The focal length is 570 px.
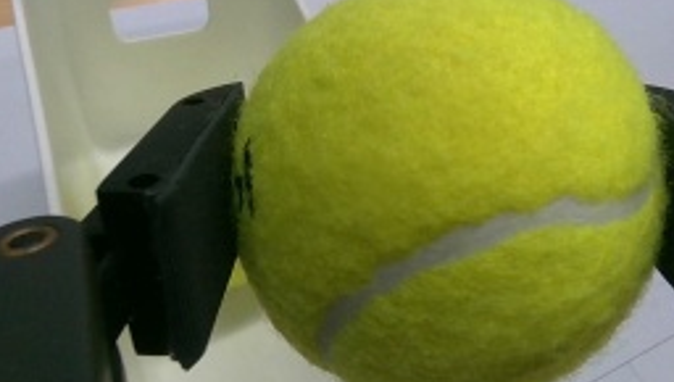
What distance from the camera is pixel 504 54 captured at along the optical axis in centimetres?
6.0

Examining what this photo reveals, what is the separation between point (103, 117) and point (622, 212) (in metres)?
0.260

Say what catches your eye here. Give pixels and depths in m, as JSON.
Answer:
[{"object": "white bin", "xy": [80, 82], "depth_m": 0.263}]

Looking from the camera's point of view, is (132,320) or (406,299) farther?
(132,320)

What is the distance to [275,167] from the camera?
0.067 metres

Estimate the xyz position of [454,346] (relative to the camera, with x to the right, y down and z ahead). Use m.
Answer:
(0.013, 0.017, 0.062)

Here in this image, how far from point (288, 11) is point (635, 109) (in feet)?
0.617

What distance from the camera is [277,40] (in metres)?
0.260

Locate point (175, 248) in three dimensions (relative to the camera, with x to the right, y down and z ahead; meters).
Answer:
(-0.020, 0.007, 0.076)

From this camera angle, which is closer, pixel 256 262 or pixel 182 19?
pixel 256 262

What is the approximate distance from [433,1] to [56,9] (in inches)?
8.66

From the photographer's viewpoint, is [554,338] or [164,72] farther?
[164,72]

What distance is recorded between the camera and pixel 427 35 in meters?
0.062

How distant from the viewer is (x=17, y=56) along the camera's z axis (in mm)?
330

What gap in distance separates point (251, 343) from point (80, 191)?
0.324ft

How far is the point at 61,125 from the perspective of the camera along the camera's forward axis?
23.9cm

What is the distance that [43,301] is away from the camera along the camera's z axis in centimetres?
6.4

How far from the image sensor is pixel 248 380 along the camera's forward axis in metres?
0.231
